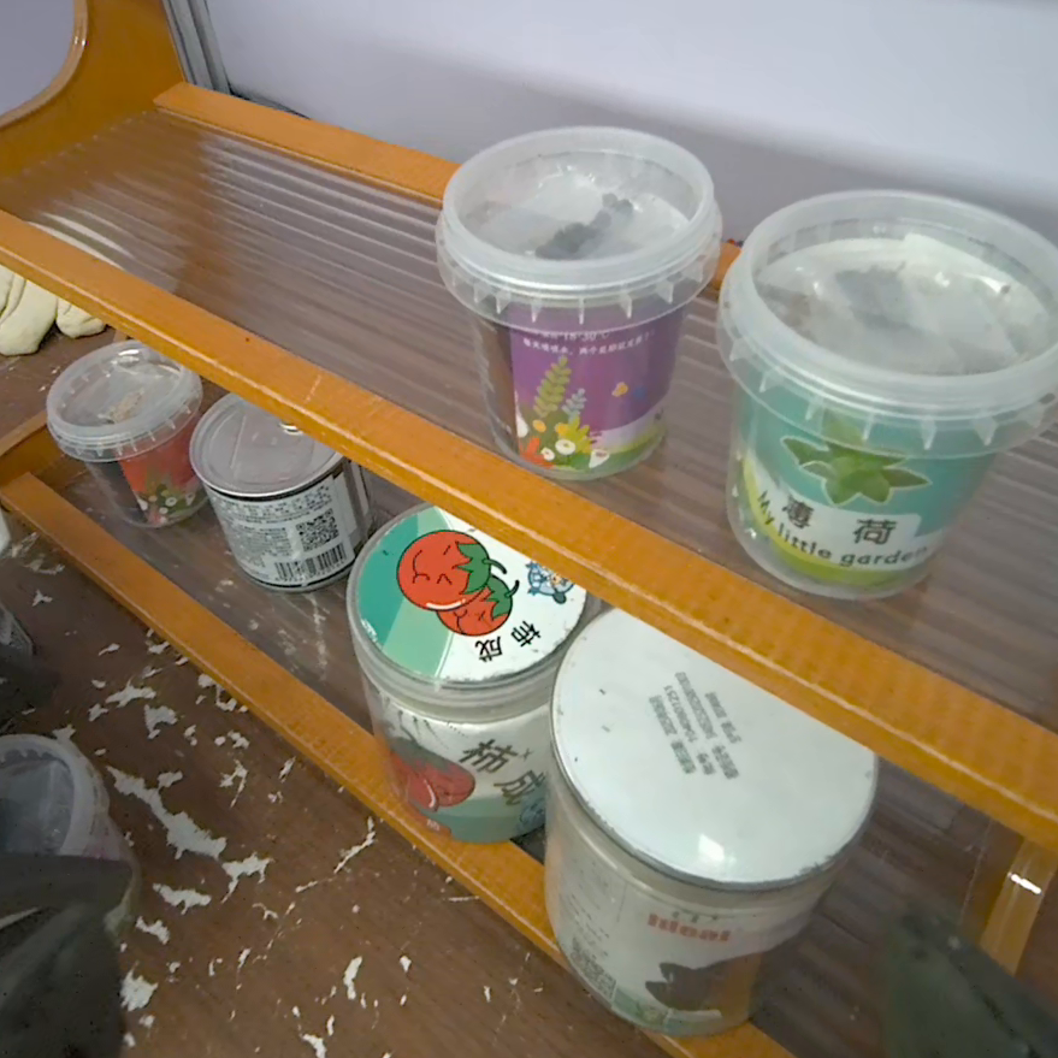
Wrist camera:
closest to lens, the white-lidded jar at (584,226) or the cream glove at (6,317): white-lidded jar
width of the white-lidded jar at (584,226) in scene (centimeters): 6.0
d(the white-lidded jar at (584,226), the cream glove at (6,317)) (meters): 0.518
